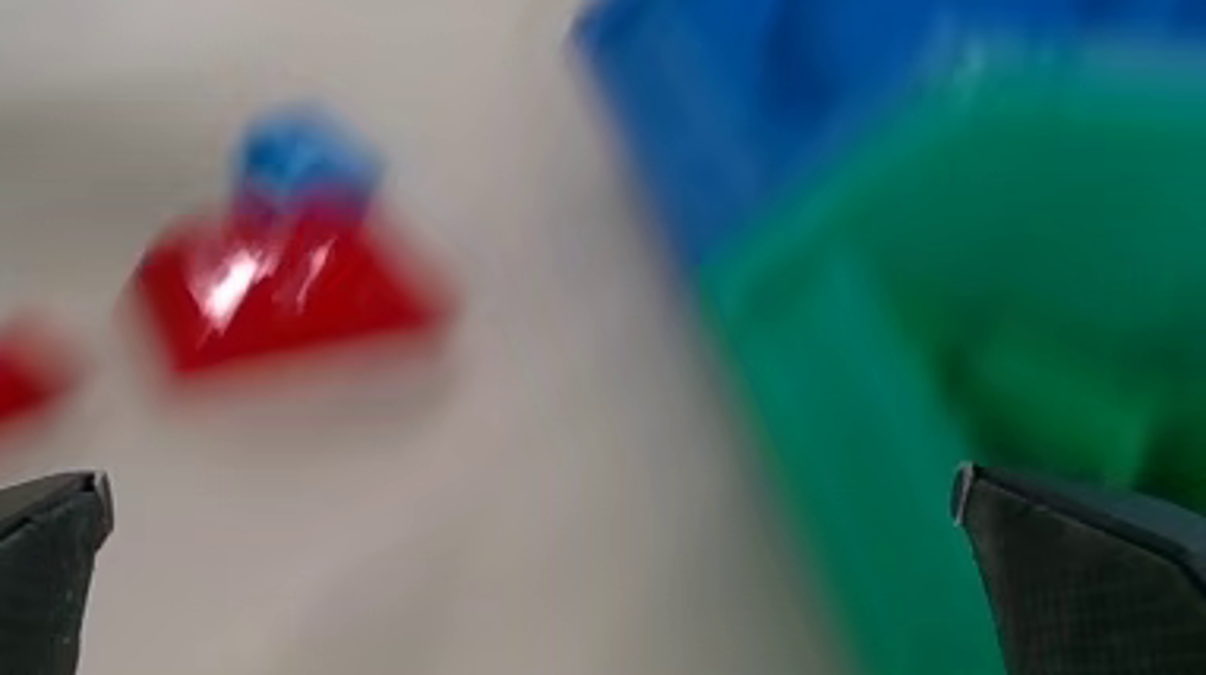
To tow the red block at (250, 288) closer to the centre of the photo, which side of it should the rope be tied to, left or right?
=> Right.
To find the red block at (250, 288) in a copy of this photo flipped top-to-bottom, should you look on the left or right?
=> Left.
